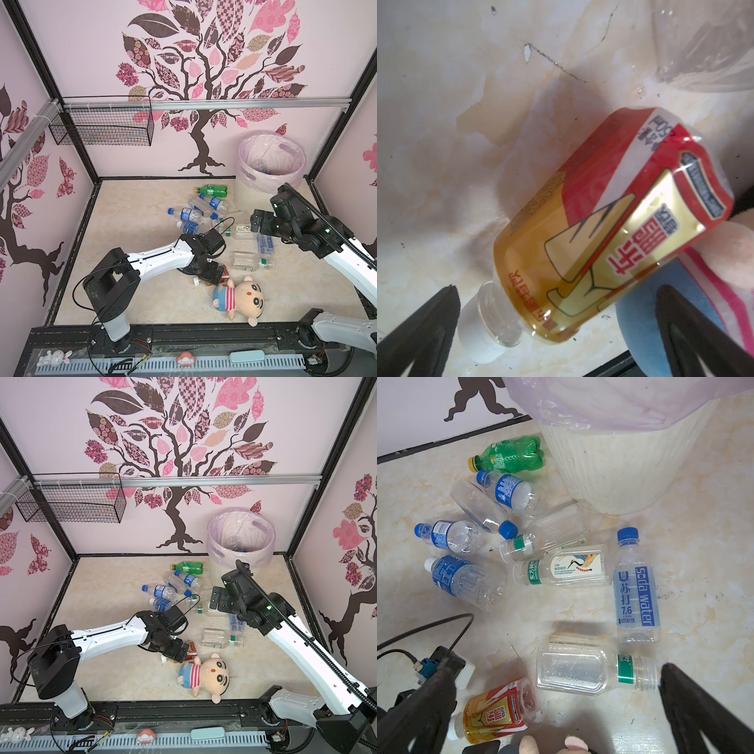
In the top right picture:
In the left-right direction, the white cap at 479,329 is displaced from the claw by 1.4 inches left.
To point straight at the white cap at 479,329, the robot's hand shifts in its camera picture down.
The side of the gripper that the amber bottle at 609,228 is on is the right.
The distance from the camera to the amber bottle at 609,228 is 3.0 inches.
